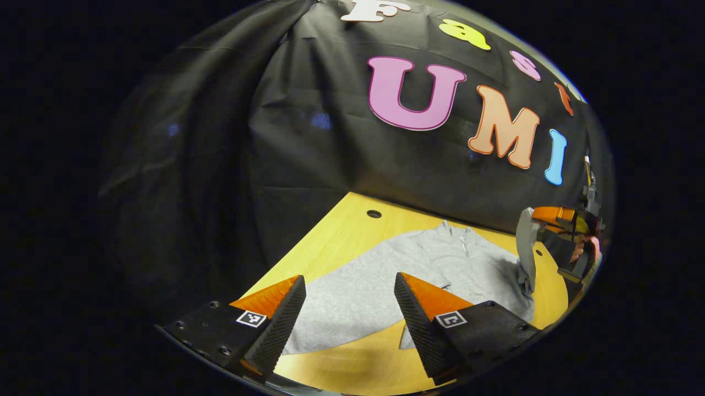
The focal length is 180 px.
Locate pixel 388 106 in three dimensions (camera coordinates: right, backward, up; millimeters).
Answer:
(118, -502, 363)

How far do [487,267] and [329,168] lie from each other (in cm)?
64.4

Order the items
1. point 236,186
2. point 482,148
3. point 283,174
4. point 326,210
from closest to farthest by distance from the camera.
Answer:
point 482,148
point 236,186
point 283,174
point 326,210

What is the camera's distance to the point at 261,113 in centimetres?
50.1

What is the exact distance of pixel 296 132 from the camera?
1.874 ft

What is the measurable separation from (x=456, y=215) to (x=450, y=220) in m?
0.032

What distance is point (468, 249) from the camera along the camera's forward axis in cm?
41.7

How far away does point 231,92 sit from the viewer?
1.135 ft

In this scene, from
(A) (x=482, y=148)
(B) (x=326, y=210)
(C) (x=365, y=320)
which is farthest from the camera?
(B) (x=326, y=210)

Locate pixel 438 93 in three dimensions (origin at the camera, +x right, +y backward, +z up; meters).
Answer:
(0.275, -0.416, 0.396)

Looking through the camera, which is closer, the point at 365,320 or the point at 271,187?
the point at 365,320

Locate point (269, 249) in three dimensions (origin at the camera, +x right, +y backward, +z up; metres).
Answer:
(-0.418, -0.790, -0.271)

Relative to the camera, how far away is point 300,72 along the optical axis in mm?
451

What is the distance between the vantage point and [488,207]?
0.533 meters

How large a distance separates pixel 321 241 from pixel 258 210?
0.425 meters

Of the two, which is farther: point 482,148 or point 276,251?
point 276,251

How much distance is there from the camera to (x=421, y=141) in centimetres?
52.4

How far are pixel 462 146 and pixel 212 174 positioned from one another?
802mm

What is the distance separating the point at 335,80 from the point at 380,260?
0.660 m

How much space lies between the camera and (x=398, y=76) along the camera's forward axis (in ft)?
1.417

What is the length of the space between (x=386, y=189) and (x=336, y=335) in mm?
567

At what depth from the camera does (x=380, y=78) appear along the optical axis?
455 millimetres

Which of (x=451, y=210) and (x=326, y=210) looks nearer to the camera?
(x=451, y=210)
